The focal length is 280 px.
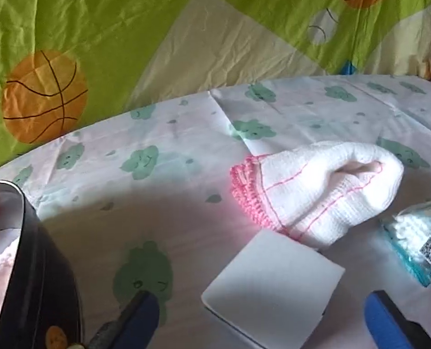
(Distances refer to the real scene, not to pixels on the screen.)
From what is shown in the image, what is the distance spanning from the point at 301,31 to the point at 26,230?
0.46 meters

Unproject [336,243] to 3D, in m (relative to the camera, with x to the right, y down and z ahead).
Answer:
(0.080, 0.045, 0.168)

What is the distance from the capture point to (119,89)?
38.8 cm

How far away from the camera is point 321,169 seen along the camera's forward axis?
0.15 metres

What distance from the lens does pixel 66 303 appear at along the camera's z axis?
0.466ft

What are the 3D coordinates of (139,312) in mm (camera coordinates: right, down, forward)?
(-30, 50, 91)

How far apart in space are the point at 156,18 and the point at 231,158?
237mm

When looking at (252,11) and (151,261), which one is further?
(252,11)

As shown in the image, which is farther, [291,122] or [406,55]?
[406,55]

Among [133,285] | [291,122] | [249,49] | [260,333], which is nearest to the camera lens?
[260,333]

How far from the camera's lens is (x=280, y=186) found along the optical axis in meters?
0.17

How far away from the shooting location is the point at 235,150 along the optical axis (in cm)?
27.8

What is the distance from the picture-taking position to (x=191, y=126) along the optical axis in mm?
340

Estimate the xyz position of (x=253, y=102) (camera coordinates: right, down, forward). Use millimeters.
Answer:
(50, -101, 376)

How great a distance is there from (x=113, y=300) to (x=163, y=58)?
1.109 feet

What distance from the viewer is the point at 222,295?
125 millimetres

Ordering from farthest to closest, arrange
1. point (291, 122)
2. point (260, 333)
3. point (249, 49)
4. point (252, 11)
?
point (249, 49)
point (252, 11)
point (291, 122)
point (260, 333)

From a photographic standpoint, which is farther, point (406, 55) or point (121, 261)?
point (406, 55)

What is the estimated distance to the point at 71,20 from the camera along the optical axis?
0.947 feet

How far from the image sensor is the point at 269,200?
0.559ft

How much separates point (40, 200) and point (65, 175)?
1.80 inches

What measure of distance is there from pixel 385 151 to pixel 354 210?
0.04 metres

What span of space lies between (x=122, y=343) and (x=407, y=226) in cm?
16.5
